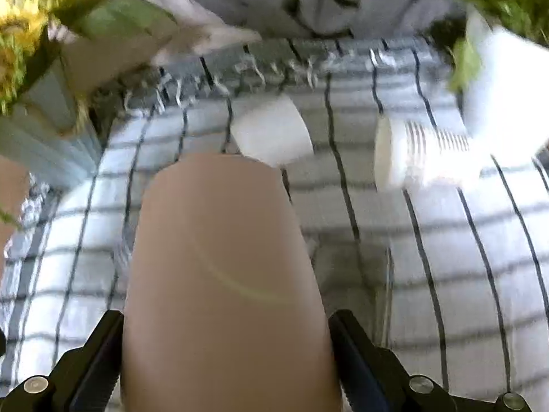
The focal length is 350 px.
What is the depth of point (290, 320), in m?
0.086
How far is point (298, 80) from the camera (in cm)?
41.8
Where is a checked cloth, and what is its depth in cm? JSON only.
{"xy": [476, 289], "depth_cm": 23.8}
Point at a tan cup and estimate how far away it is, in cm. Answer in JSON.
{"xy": [228, 323], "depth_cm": 8.1}
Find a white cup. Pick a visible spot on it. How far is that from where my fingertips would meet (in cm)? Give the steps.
Where the fingertips would meet: at (229, 320), depth ≈ 12.9 cm
White cup: at (273, 134), depth ≈ 31.6 cm
Ahead = object depth − fingertip depth = 31.6 − 12.9 = 18.7 cm
Right of the fingertips ≈ 4.3 cm
Down from the fingertips ≈ -12.1 cm
Straight-line distance = √(ahead² + right² + down²) = √(18.7² + 4.3² + (-12.1)²) = 22.7 cm
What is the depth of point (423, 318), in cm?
24.3
